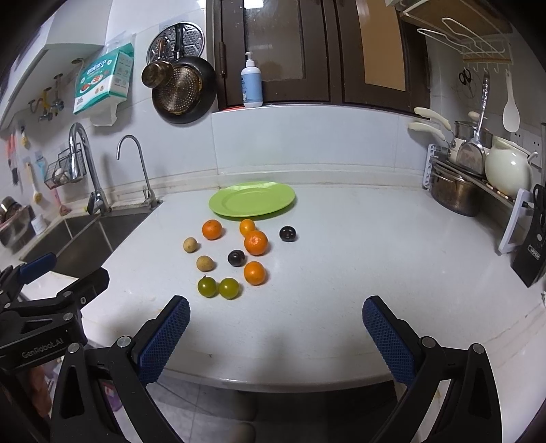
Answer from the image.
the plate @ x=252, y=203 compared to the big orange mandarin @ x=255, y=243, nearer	big orange mandarin
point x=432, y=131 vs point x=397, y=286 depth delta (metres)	0.184
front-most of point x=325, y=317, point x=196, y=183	point x=325, y=317
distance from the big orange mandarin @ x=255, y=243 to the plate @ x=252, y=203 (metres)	0.211
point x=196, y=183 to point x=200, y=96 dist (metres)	0.286
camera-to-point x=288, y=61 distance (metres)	0.504
